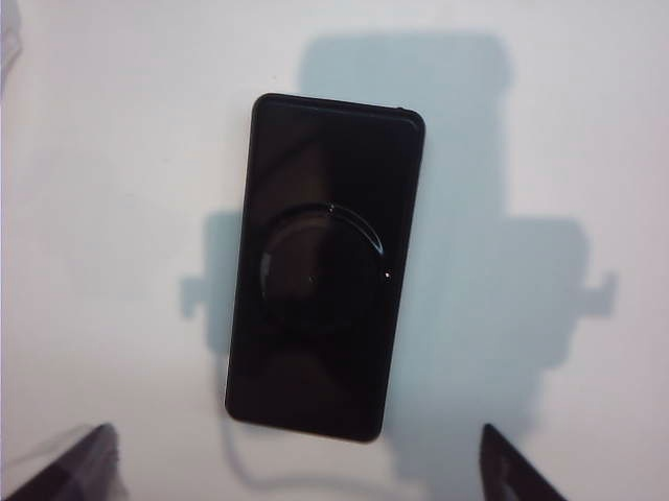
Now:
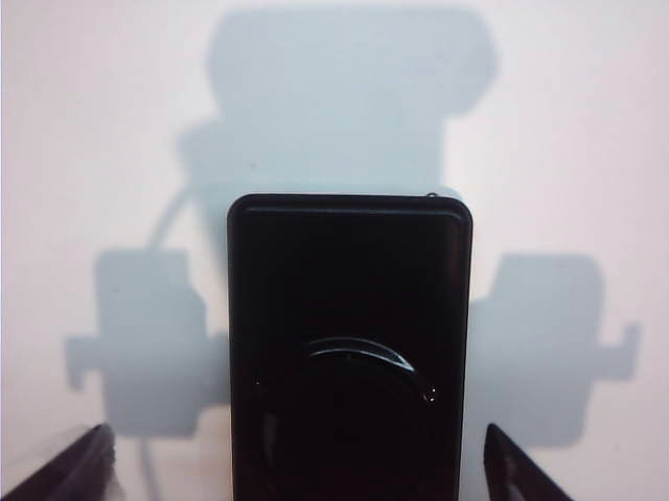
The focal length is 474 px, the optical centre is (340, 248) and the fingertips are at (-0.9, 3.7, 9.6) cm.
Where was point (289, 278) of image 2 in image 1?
[290, 156]
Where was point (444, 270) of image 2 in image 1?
[400, 164]
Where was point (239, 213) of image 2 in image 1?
[261, 105]
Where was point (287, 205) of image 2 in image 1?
[295, 102]
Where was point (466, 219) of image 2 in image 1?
[420, 128]
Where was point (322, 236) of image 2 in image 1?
[316, 128]
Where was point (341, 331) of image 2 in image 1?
[325, 198]
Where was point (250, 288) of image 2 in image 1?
[262, 162]
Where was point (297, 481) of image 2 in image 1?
[281, 307]
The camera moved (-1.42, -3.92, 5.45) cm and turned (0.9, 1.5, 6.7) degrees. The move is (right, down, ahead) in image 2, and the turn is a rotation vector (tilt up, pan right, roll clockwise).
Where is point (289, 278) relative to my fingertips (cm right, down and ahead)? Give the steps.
Match in image 1: (290, 156)
Lens distortion: small
Without the rotation = (290, 156) rotated by (-0.9, -1.5, -6.7) degrees = (268, 171)
Disparity in y = 171 - 278 = -107 px
Pixels from centre = 171 - 248 = -77 px
Depth = (focal length * move down - pixels from centre * move ahead) / disparity = (474 * (-3.92) - (-77) * 5.45) / (-107) = (-1858.08 - (-419.65)) / (-107) = -1438.43 / (-107) = 13.4 cm
Right of the camera = (x - centre x) * depth / focal length = (289 - 340) * 13.4 / 474 = -1.4 cm
Down from the camera = (y - centre y) * depth / focal length = (278 - 248) * 13.4 / 474 = 0.8 cm
Offset = (right, down, depth) - fingertips = (-1.4, 0.8, 13.4) - (-0.9, 3.7, 9.6) = (-0.5, -2.9, 3.8) cm
Between the fingers? no
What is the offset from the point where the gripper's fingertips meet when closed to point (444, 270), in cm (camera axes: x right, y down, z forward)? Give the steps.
Match in image 1: (400, 164)
Lens distortion: small
Without the rotation = (400, 164) rotated by (-0.9, -1.5, -6.7) degrees = (378, 166)
Disparity in y = 166 - 270 = -104 px
Pixels from centre = 166 - 248 = -82 px
Depth = (focal length * move down - pixels from centre * move ahead) / disparity = (474 * (-3.92) - (-82) * 5.45) / (-104) = (-1858.08 - (-446.9)) / (-104) = -1411.18 / (-104) = 13.6 cm
Right of the camera = (x - centre x) * depth / focal length = (444 - 340) * 13.6 / 474 = 3.0 cm
Down from the camera = (y - centre y) * depth / focal length = (270 - 248) * 13.6 / 474 = 0.6 cm
Offset = (right, down, depth) - fingertips = (3.0, 0.6, 13.6) - (-0.9, 3.7, 9.6) = (3.9, -3.1, 4.0) cm
Between the fingers? no
